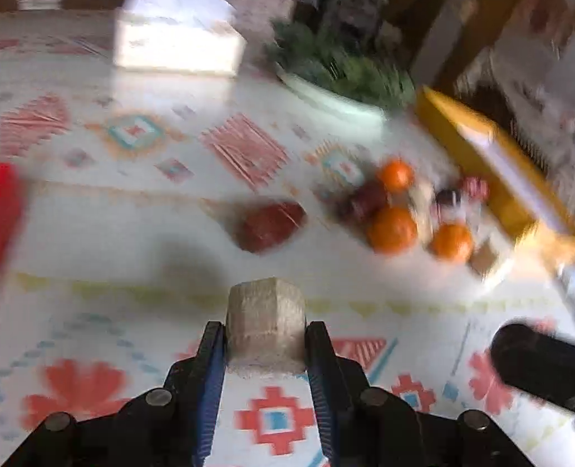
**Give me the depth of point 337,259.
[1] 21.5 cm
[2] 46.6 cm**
1

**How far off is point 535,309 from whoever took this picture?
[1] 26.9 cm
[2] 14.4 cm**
1

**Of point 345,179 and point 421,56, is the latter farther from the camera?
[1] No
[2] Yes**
2

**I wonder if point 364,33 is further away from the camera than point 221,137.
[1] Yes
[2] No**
1

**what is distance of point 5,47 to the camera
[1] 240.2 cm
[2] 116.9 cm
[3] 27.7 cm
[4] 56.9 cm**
3

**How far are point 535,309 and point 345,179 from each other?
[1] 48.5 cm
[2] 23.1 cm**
2

